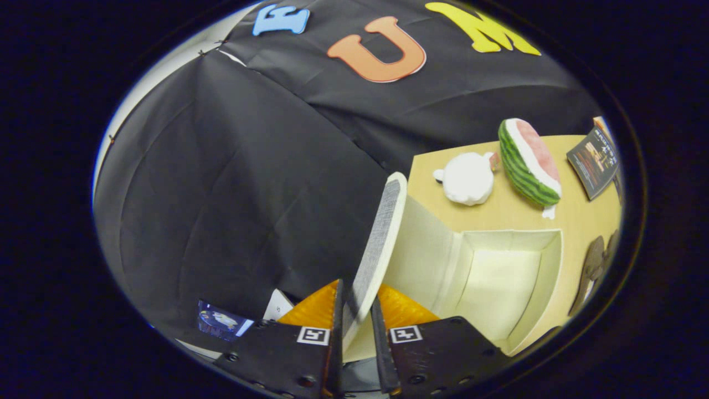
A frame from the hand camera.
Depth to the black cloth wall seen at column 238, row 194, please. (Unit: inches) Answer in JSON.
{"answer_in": 24.4}
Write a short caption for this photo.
A gripper holds the lid of an open box on a table with plush toys, in front of a black backdrop.
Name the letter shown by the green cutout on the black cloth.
The M cutout is yellow, not green.
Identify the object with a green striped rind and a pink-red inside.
A toy watermelon slice
